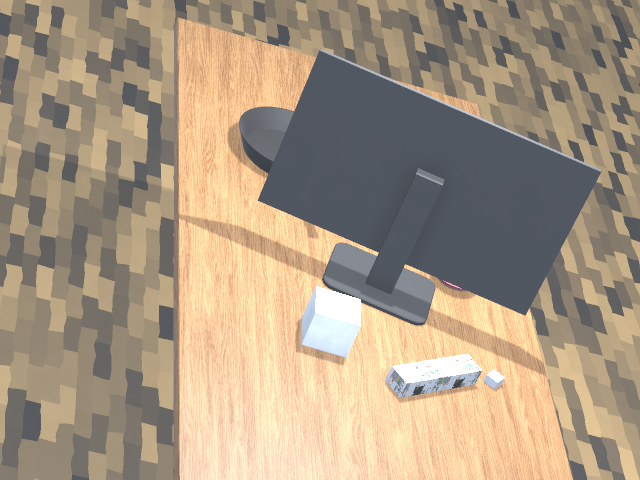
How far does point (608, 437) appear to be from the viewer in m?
4.907

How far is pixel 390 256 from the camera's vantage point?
11.957 ft

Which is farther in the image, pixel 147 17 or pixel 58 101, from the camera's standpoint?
pixel 147 17

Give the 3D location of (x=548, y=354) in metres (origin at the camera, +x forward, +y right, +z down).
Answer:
(5.125, 0.624, 0.313)

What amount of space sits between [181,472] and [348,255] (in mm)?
819

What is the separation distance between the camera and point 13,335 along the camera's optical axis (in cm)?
438.0

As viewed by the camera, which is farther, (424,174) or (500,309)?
(500,309)

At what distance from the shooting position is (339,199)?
11.927 ft

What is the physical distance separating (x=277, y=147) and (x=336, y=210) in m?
0.399

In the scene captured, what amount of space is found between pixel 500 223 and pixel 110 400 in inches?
46.10

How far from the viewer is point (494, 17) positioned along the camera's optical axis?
679.4 cm

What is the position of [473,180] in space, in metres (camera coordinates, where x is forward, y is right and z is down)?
(3.557, 0.291, -0.113)

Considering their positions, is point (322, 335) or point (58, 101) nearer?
point (322, 335)

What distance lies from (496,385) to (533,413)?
0.087m

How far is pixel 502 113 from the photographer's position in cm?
619.8

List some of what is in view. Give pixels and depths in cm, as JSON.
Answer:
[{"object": "block", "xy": [494, 379], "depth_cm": 356.2}, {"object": "monitor", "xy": [421, 193], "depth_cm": 356.3}]

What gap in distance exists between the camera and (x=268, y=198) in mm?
3666

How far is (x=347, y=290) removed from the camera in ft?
11.958
